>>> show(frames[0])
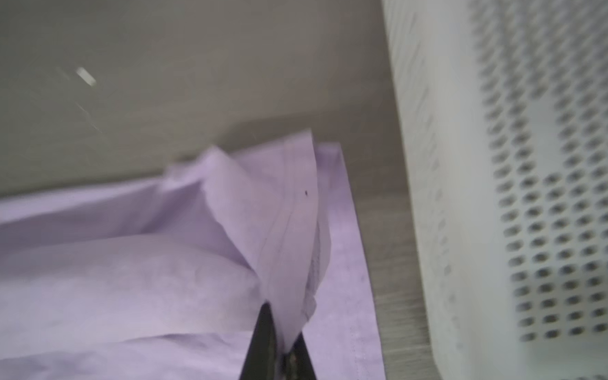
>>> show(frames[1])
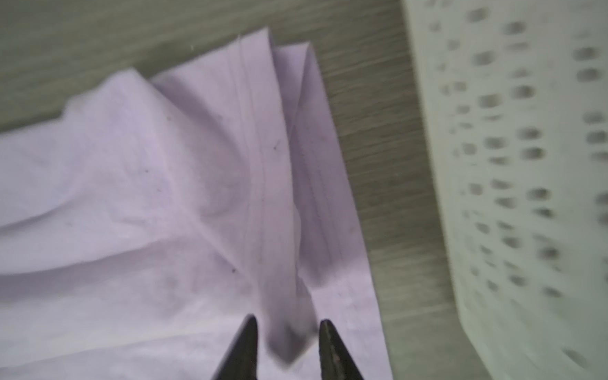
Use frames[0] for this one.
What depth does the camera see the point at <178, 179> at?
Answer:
6.2 in
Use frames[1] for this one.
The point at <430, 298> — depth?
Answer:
5.0 in
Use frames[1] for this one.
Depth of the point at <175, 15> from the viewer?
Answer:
4.8 in
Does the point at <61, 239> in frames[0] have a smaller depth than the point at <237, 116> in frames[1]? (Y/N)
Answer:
N
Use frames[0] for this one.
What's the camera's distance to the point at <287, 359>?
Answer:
2.8 in
